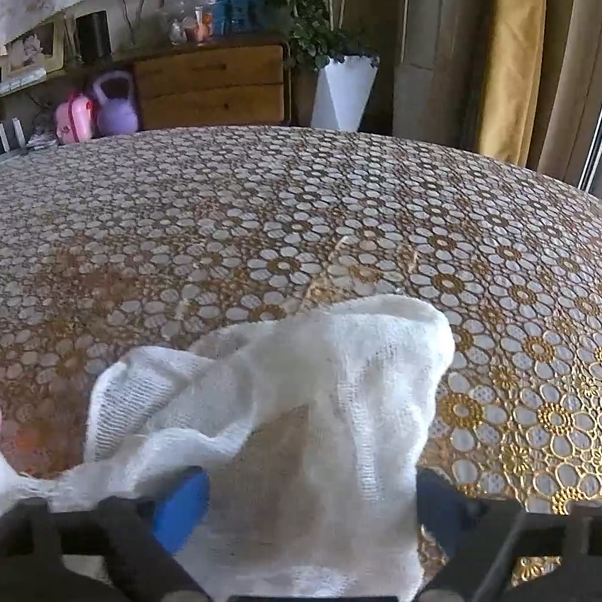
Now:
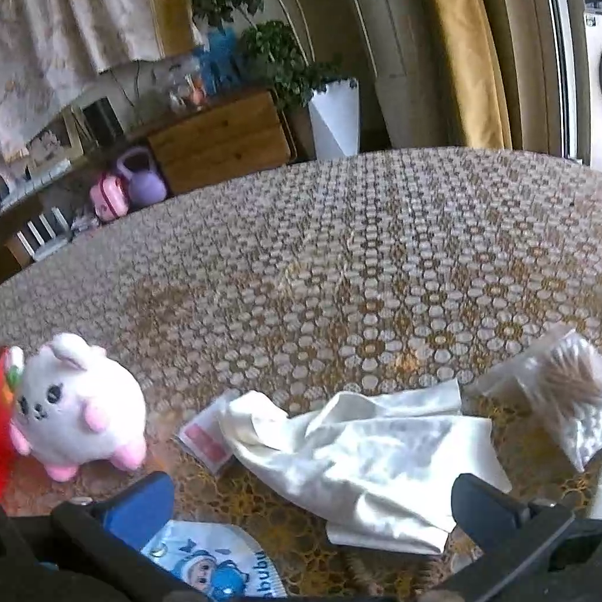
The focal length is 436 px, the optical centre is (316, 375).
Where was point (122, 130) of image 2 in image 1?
[110, 50]
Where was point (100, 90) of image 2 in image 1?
[101, 1]
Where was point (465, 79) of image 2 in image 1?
[499, 93]
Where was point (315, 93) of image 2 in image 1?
[331, 61]
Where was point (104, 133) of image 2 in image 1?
[90, 49]
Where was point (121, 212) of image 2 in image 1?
[84, 138]
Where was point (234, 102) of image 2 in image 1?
[239, 48]
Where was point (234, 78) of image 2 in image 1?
[247, 23]
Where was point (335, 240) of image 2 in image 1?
[387, 258]
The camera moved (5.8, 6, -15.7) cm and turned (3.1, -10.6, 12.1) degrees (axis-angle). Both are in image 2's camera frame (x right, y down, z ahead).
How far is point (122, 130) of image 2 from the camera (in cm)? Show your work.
In image 1: (110, 50)
Lens distortion: too large to triangulate
Depth ≈ 156.9 cm
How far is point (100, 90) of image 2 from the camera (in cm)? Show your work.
In image 1: (101, 1)
Lens distortion: too large to triangulate
Depth ≈ 141.7 cm
